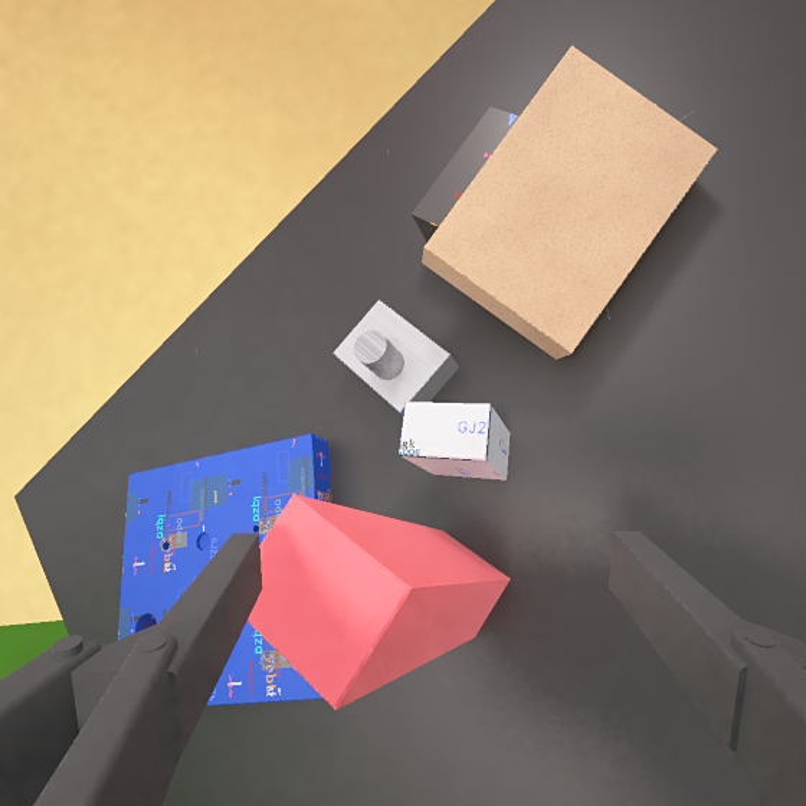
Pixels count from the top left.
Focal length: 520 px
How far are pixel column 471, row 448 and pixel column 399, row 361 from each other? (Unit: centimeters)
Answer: 8.8
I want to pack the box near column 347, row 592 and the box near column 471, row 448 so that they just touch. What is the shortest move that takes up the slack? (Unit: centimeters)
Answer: 3.3
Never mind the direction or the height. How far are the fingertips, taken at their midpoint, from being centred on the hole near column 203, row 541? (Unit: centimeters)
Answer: 20.2
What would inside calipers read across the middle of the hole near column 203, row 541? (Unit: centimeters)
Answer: 1.1
